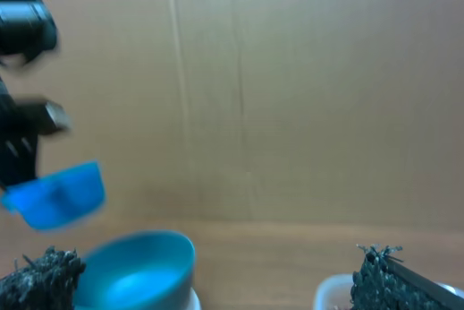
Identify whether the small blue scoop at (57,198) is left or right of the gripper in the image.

Left.

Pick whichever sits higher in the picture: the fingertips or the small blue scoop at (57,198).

The small blue scoop at (57,198).

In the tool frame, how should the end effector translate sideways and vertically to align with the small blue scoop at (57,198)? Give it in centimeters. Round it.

Left: 15 cm, down: 7 cm.

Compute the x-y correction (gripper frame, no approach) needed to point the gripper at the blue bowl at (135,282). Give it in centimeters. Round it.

Left: 13 cm, down: 27 cm.

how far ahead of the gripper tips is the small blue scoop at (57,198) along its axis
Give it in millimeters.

153 mm.

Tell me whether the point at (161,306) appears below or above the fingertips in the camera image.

Below.

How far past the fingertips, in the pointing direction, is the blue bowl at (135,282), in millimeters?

241 mm.

